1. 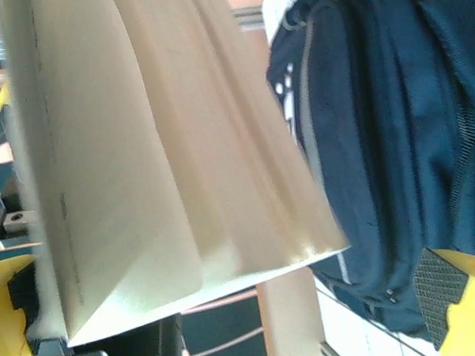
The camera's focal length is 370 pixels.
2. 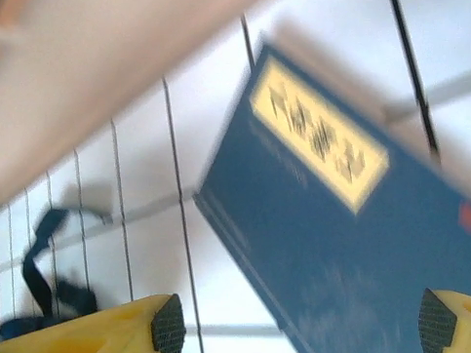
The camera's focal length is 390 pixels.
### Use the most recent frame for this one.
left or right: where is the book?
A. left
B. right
B.

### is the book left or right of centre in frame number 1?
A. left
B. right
A.

